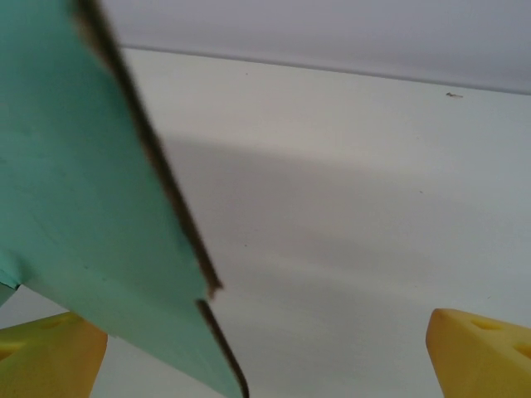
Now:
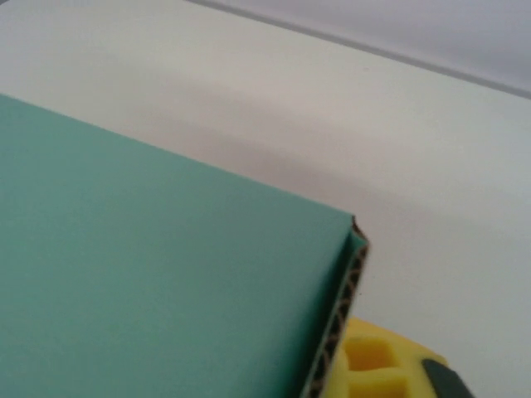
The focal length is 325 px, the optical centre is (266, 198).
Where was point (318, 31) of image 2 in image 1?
[212, 51]
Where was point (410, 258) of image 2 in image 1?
[293, 206]
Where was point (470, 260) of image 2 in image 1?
[343, 199]
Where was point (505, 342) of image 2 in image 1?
[373, 254]
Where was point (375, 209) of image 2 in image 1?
[262, 175]
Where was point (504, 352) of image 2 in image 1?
[372, 262]
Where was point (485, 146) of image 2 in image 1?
[353, 114]
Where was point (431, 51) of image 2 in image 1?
[306, 53]
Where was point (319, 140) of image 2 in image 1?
[212, 131]
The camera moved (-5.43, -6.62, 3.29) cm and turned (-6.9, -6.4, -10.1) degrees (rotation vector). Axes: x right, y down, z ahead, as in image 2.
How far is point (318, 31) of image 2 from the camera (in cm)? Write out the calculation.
In image 1: (212, 51)
Lens distortion: small
Without the rotation = (212, 51) rotated by (6.9, 6.4, 10.1) degrees = (278, -2)
Shift in x = 278 - 318 = -40 px
Pixels from centre = 278 - 266 = 12 px
Depth = (focal length × move right - pixels from centre × move ahead) / shift = (325 × (-5.43) - 12 × 3.29) / (-40) = (-1764.75 - 39.48) / (-40) = -1804.23 / (-40) = 45.1 cm
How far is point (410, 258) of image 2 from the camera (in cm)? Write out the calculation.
In image 1: (293, 206)
Lens distortion: small
Without the rotation = (293, 206) rotated by (6.9, 6.4, 10.1) degrees = (332, 175)
Shift in y = 175 - 258 = -83 px
Pixels from centre = 175 - 198 = -23 px
Depth = (focal length × move down - pixels from centre × move ahead) / shift = (325 × (-6.62) - (-23) × 3.29) / (-83) = (-2151.5 - (-75.67)) / (-83) = -2075.83 / (-83) = 25.0 cm
